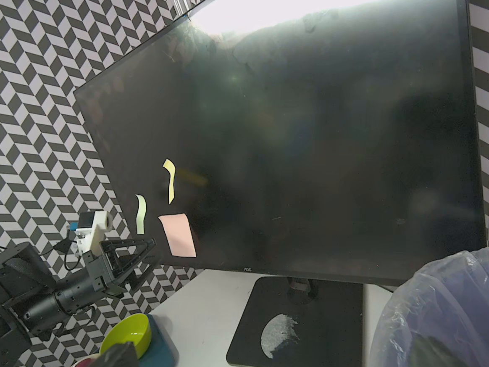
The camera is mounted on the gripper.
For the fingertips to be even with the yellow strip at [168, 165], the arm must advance 35.5 centimetres.
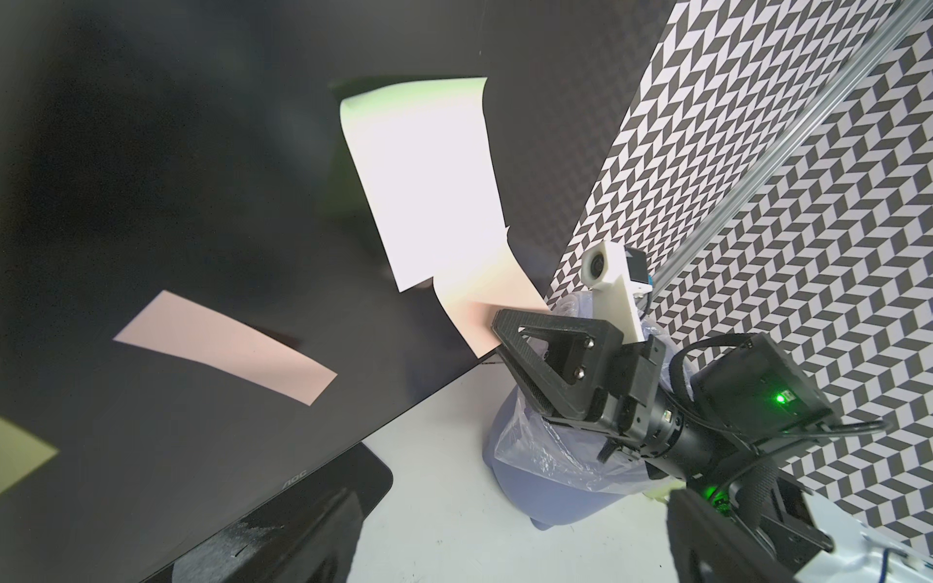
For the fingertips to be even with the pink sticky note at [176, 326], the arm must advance 3.4 centimetres.
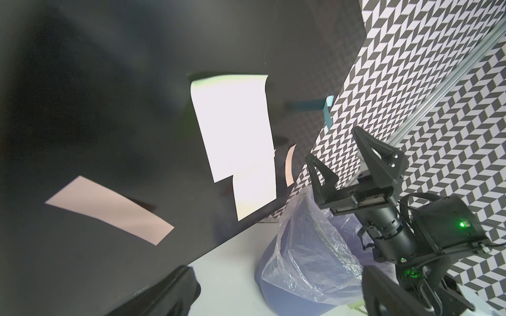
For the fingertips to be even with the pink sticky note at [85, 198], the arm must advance 2.4 centimetres.
